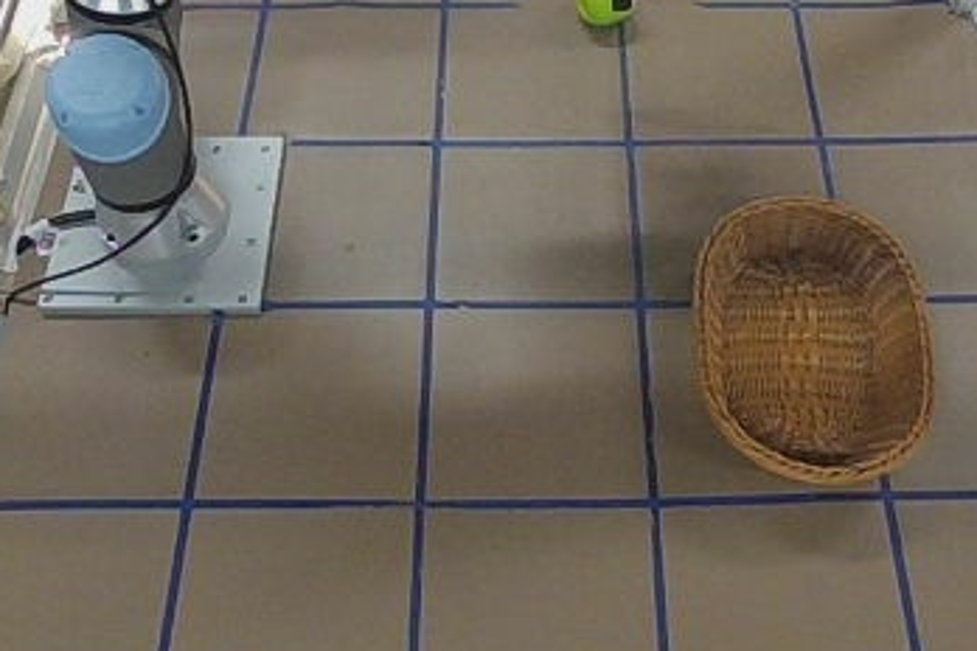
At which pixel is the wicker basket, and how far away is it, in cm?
(815, 329), 114.1 cm
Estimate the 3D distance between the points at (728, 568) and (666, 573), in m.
0.062
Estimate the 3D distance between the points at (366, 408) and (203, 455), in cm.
17.7
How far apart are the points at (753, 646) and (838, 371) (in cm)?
31.4
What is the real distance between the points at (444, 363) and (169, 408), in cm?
30.0
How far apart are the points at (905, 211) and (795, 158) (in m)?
0.146
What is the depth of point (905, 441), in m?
1.024
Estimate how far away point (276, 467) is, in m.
1.087
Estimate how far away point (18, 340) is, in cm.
116.1
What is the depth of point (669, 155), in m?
1.295
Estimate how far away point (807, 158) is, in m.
1.284
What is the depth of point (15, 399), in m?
1.122
